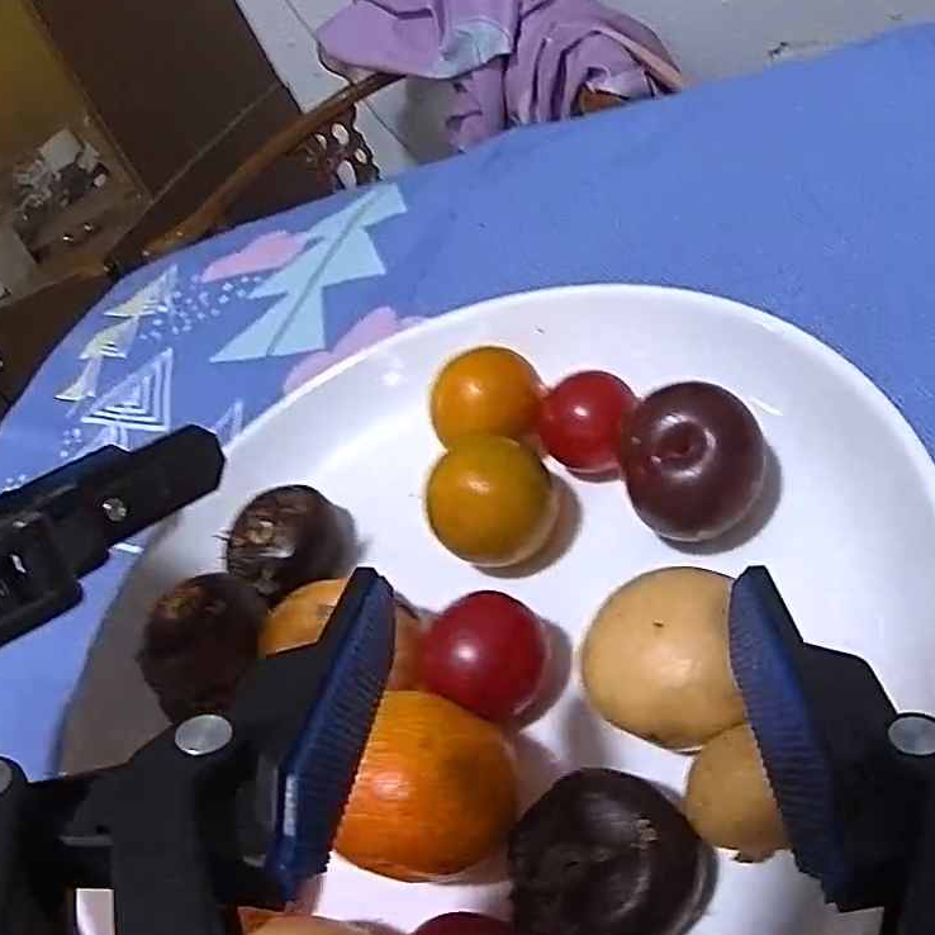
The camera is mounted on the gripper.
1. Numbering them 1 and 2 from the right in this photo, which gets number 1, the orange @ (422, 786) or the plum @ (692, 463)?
the plum
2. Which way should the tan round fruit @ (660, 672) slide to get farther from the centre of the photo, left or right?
right
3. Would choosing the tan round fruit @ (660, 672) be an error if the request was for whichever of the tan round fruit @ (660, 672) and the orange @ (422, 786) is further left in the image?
yes
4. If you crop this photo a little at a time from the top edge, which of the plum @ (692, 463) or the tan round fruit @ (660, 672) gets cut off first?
the plum
